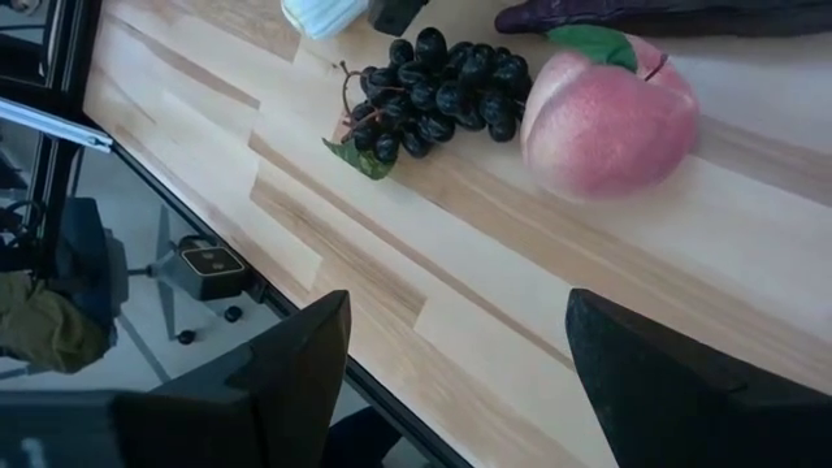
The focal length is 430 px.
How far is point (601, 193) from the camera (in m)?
0.193
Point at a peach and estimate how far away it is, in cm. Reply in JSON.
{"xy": [607, 130], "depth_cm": 17.7}
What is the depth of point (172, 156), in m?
0.487
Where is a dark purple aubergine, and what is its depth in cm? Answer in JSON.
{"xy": [640, 21], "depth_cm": 21.0}
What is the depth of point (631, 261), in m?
0.230
